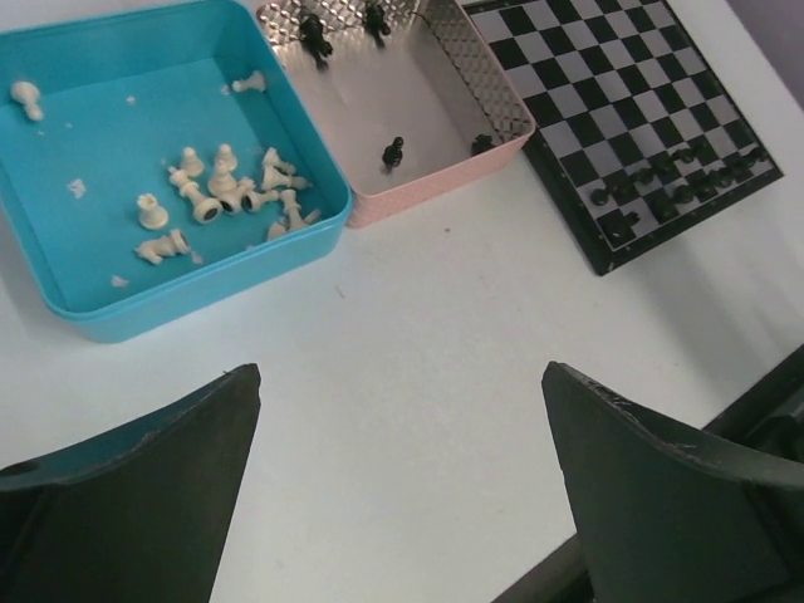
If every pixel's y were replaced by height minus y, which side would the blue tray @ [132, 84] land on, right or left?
left
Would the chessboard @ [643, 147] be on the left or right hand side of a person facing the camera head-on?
left
